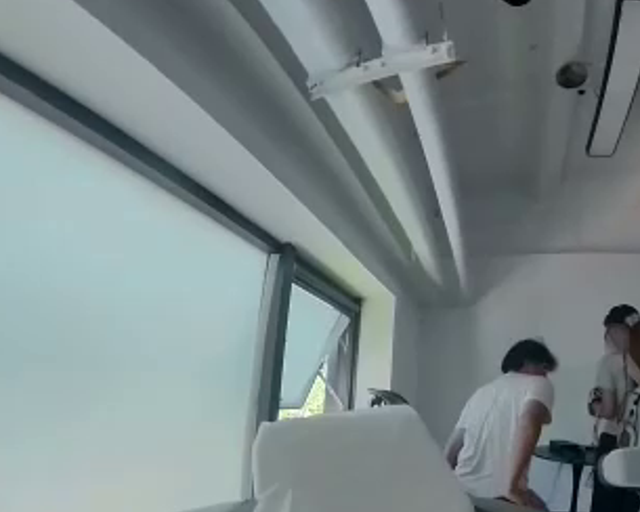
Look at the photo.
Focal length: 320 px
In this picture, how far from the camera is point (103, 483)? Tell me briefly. The z-distance from the camera to point (103, 483) is 0.680 m.
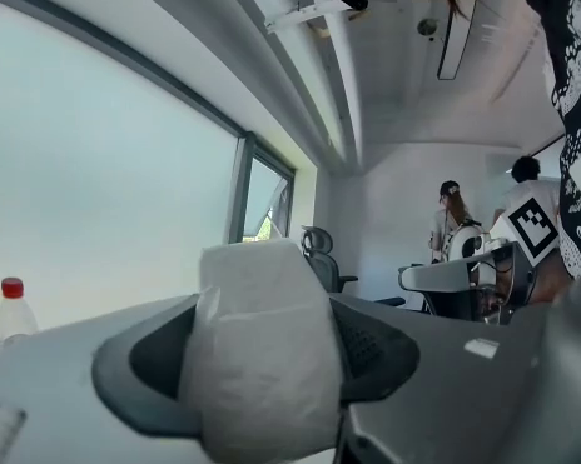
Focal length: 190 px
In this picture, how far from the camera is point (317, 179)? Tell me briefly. The z-distance from the camera to point (317, 179) is 2.054 m.
